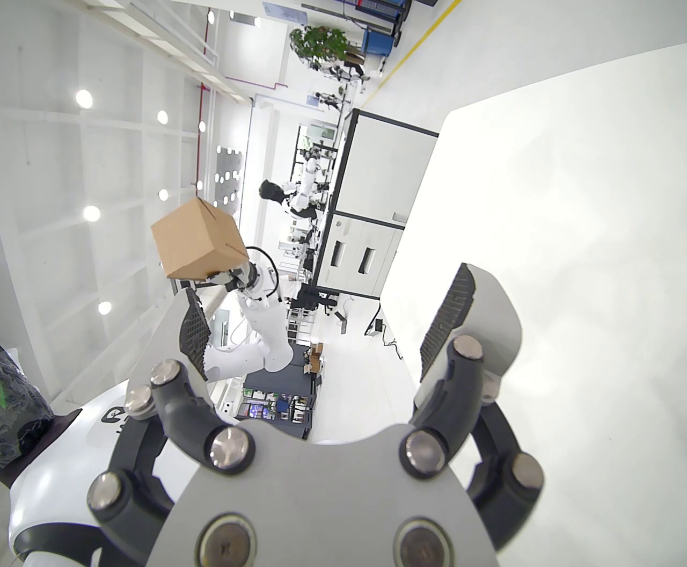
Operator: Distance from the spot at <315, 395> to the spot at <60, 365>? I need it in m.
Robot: 3.940 m.
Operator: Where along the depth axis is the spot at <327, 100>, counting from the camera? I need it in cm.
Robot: 605.8 cm.
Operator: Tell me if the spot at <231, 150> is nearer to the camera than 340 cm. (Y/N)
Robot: N.
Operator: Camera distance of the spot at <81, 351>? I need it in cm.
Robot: 365.9 cm.
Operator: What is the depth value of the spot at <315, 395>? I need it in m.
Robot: 4.973 m.
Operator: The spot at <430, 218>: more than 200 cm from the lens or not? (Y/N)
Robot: N.
